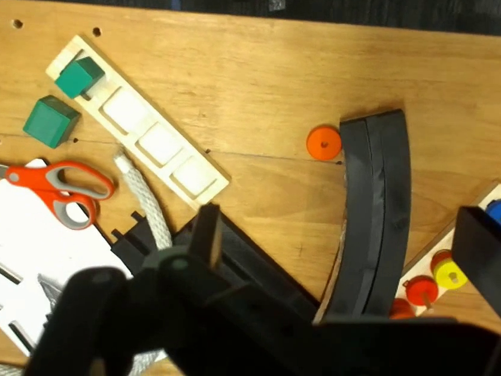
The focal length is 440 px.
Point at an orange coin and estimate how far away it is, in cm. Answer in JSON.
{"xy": [324, 142], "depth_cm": 47.2}
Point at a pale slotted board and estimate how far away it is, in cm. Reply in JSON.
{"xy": [159, 145], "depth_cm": 48.3}
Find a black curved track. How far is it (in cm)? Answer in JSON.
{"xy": [375, 184], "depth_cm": 45.5}
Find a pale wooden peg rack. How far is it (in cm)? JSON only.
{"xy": [500, 190], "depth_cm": 48.3}
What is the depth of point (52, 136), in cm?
46.1
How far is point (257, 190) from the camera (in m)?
0.498
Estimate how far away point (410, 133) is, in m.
0.467
